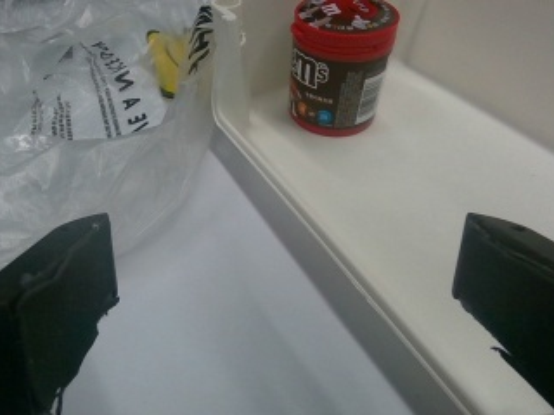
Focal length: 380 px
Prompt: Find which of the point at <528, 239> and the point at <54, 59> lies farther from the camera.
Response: The point at <54, 59>.

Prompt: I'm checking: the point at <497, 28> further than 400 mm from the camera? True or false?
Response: False.

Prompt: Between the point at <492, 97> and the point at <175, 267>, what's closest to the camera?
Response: The point at <175, 267>.

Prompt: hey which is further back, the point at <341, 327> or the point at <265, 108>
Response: The point at <265, 108>.

